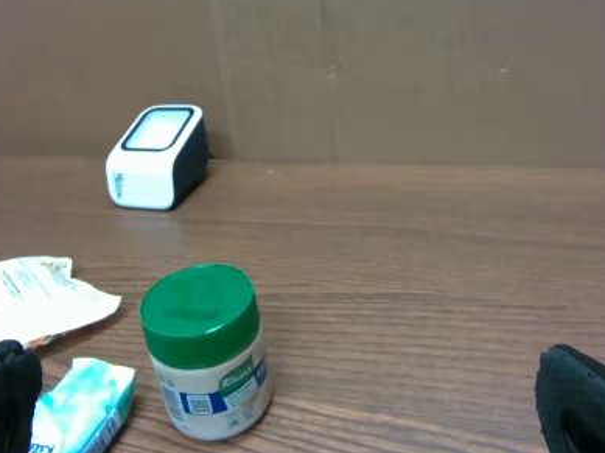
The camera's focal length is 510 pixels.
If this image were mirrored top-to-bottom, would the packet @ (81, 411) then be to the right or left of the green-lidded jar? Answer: Left
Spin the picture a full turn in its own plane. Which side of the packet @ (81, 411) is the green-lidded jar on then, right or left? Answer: Right
